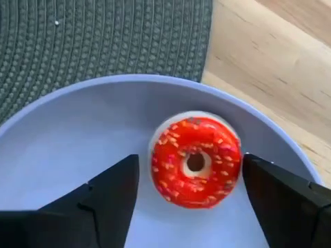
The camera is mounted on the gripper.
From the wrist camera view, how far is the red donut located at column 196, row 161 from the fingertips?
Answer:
Estimated at 4 mm.
